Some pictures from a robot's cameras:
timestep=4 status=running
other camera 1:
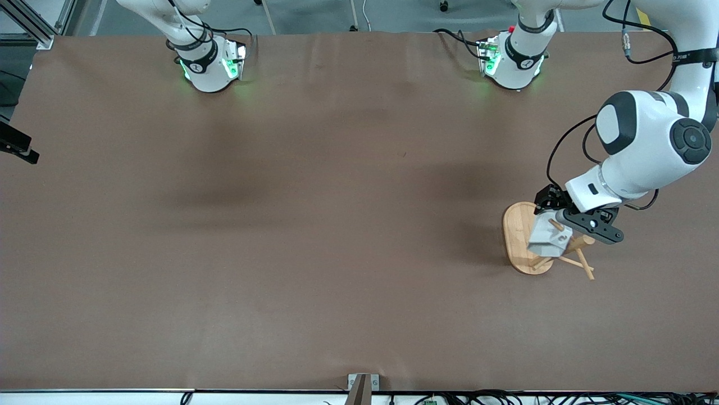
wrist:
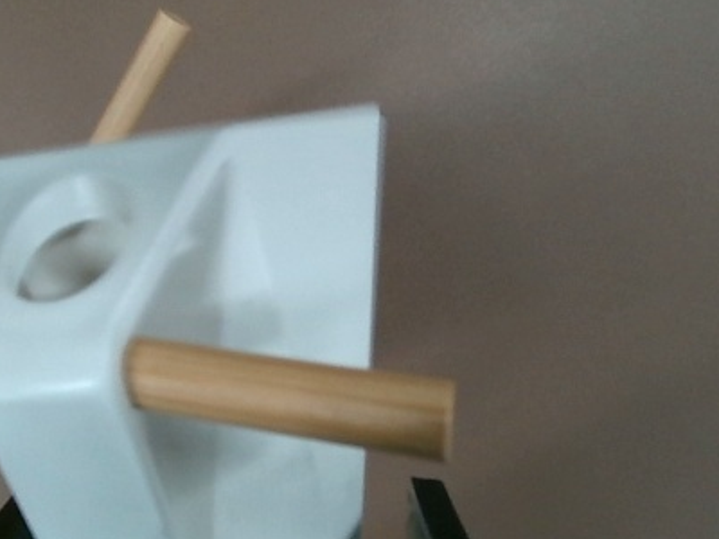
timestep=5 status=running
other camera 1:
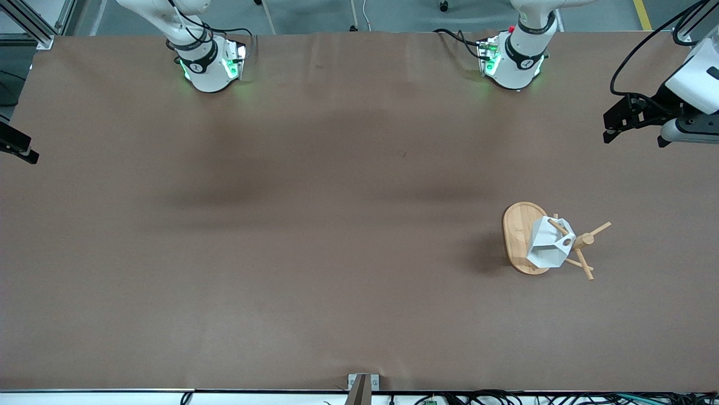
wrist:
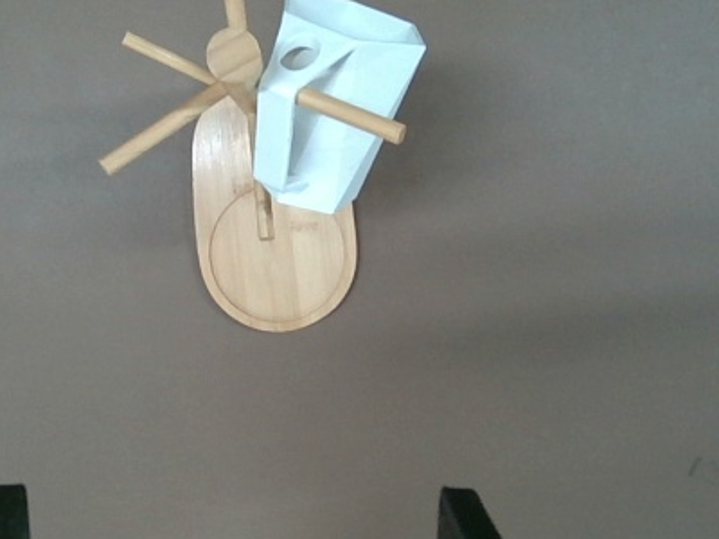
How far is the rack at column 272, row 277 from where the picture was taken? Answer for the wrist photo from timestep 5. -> ~24.1 inches
